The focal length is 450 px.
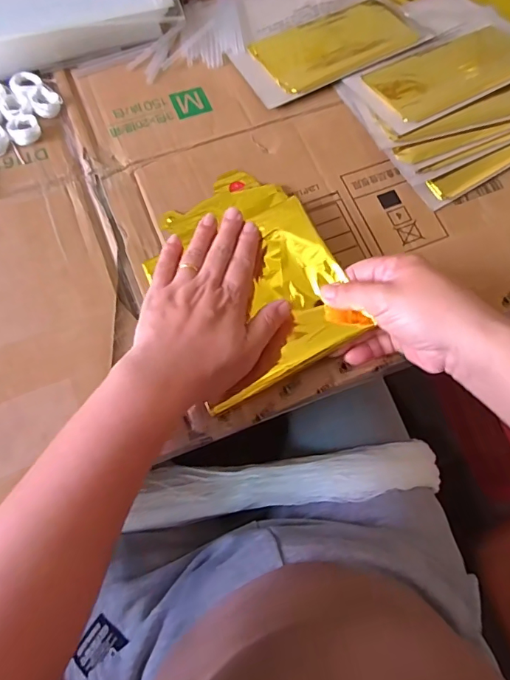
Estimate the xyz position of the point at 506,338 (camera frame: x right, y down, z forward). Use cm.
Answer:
(14.9, -0.2, 26.9)

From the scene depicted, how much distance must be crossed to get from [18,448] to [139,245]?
0.180 meters

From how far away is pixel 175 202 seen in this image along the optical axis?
1.264 ft

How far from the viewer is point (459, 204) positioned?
410 millimetres

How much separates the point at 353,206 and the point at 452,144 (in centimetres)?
10.6

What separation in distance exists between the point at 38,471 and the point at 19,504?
0.062 feet

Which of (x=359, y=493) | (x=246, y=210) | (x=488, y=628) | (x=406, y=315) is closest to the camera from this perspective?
(x=406, y=315)

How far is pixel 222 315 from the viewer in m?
0.318

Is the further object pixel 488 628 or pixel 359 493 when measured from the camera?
pixel 488 628

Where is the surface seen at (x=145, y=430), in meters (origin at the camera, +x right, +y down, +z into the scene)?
(-0.065, 0.053, 0.269)

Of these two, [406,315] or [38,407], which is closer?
[406,315]

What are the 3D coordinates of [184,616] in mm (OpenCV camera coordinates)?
(-59, 230, 389)

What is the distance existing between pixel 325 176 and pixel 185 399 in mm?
245

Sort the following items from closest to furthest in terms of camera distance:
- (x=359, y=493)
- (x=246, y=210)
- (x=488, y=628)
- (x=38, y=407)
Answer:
(x=38, y=407) < (x=246, y=210) < (x=359, y=493) < (x=488, y=628)

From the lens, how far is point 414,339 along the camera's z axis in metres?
0.299

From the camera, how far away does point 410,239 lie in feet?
1.293

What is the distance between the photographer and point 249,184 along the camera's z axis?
1.288ft

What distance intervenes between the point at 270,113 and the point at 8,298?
28.6cm

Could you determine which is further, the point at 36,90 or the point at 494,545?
the point at 494,545

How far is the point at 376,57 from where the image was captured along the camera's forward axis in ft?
1.418

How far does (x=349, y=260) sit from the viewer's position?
0.385 meters

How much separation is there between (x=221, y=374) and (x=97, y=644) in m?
0.289

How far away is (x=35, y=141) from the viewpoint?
0.396 meters
